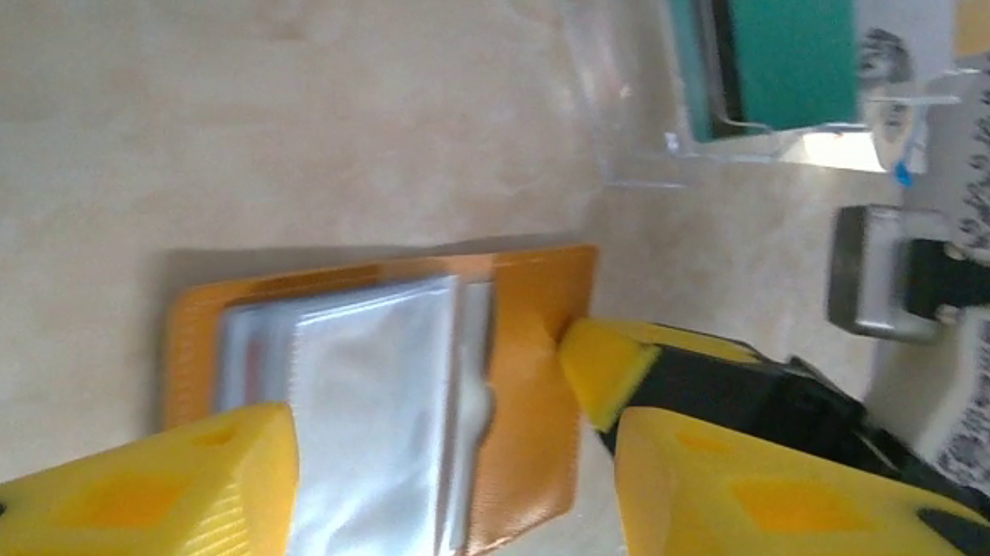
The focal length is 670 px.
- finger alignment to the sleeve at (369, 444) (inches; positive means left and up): +0.9, -2.5
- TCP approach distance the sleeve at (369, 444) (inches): 2.4
